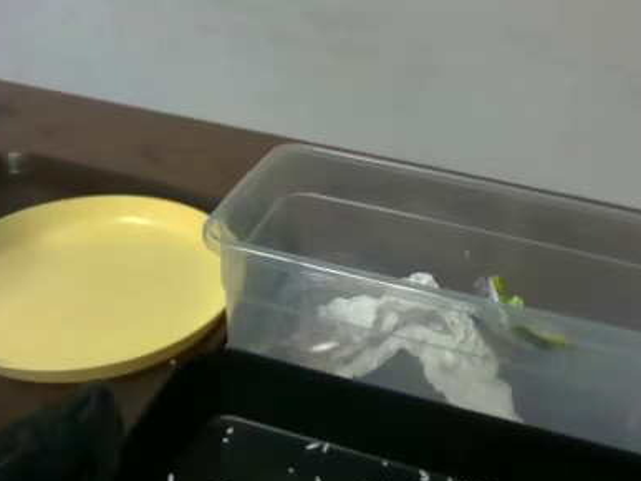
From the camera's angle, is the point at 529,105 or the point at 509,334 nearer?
the point at 509,334

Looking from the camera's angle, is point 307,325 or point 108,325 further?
point 108,325

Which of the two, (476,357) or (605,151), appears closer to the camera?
(476,357)

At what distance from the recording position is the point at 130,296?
0.367m

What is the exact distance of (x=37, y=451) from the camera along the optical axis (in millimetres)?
80

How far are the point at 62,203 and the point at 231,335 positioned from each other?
0.210m

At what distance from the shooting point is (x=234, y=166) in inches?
21.99

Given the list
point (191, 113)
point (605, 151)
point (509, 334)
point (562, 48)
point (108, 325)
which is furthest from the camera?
point (191, 113)

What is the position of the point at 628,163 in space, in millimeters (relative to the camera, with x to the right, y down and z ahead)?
(327, -82, 537)

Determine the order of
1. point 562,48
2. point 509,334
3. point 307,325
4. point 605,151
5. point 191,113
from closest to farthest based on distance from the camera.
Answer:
point 509,334 < point 307,325 < point 562,48 < point 605,151 < point 191,113

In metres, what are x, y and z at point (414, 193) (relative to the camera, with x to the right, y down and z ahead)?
(0.062, -0.031, 0.346)

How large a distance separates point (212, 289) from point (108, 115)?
36.4cm

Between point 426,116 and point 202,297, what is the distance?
0.333m

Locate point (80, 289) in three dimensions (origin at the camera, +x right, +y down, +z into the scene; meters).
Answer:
(-0.156, 0.032, 0.369)

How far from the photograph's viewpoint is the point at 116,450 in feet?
0.330

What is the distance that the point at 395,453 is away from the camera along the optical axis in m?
0.273

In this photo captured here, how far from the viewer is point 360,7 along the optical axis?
1.774ft

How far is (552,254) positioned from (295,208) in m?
0.171

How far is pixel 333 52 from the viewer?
0.571 metres

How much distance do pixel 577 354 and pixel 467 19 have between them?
39.1 cm

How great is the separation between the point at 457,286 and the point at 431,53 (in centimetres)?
28.7

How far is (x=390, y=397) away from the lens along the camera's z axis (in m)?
0.261

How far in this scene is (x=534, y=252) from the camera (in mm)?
344
